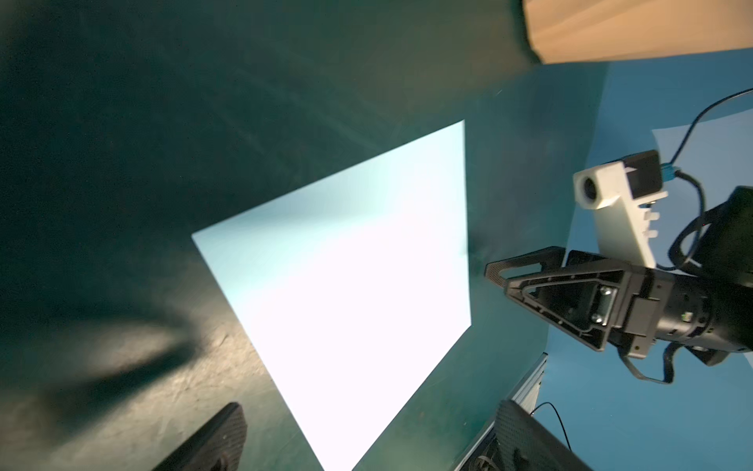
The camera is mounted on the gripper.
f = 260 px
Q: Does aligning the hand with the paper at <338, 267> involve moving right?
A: no
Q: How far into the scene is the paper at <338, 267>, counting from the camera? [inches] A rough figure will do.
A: about 6 inches
